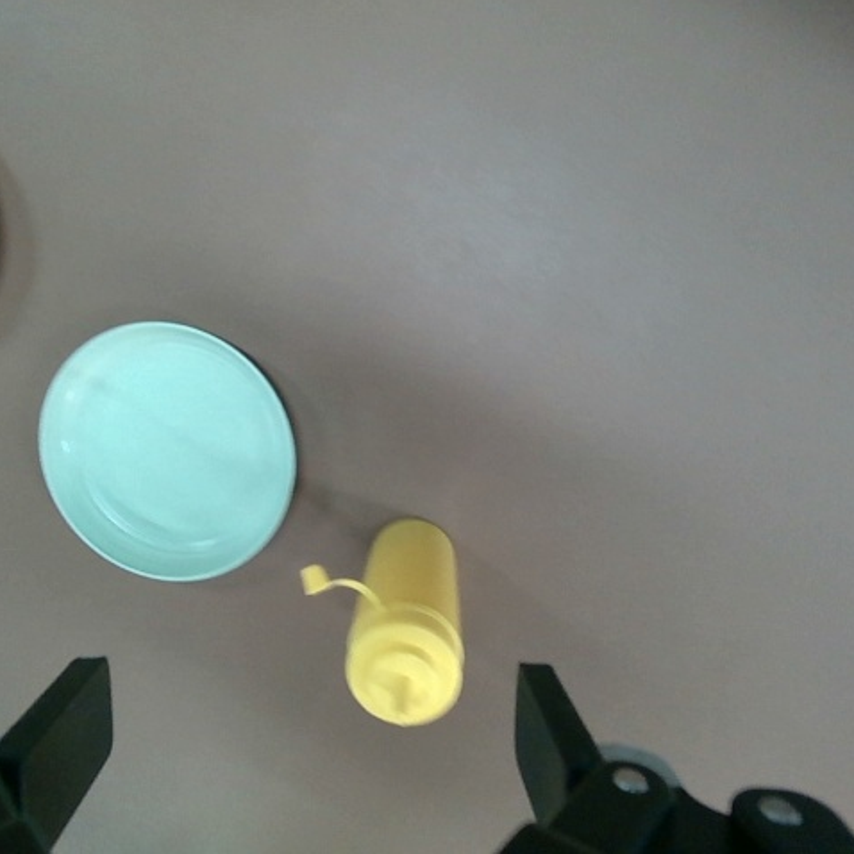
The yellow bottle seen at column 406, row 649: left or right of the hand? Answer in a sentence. The lateral correction needed for the yellow bottle seen at column 406, row 649 is to the right.
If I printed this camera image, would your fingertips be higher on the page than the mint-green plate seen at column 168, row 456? No.
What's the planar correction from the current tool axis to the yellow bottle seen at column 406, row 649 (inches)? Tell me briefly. It's 1.3 in right and 3.1 in down.
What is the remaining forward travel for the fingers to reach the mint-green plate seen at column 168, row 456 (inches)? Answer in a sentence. Moving straight along its axis, the tool tip reaches the level of the mint-green plate seen at column 168, row 456 after 14.7 in.
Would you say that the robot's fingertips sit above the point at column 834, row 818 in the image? Yes.
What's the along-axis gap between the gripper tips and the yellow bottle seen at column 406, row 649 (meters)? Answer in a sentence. Measured along the approach axis, the fingertips are short of the yellow bottle seen at column 406, row 649 by 0.193 m.
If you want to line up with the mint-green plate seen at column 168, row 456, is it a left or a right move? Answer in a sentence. In this image, the mint-green plate seen at column 168, row 456 sits on the gripper's left.
